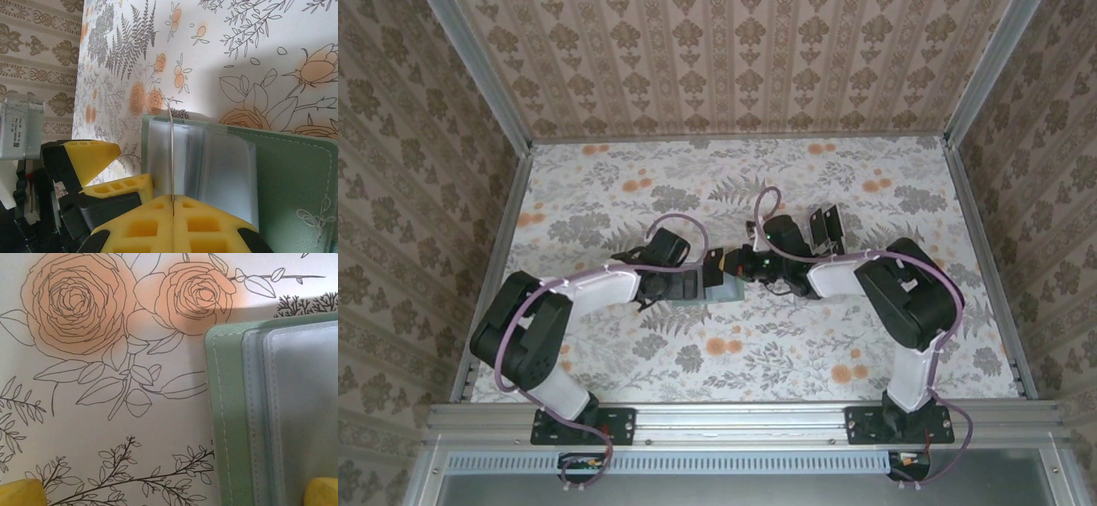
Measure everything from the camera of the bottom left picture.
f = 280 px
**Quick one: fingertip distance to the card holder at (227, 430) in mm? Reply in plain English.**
It measures 25 mm.

